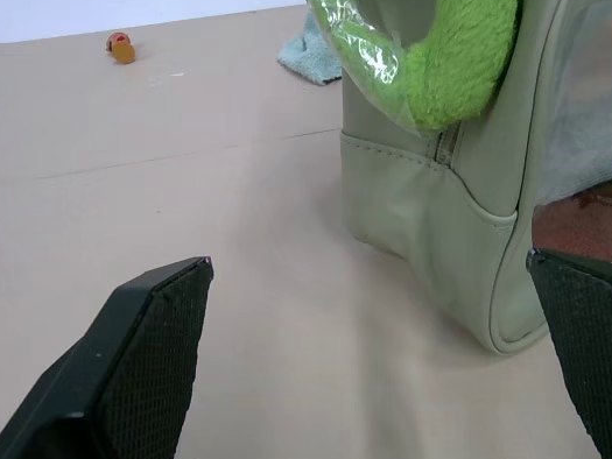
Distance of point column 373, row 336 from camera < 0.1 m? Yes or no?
no
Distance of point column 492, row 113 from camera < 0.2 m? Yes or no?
yes
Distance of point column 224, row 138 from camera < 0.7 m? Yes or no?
yes
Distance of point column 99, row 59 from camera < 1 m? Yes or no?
yes
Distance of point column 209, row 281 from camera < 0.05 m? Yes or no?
no
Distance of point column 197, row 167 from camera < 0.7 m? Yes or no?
yes
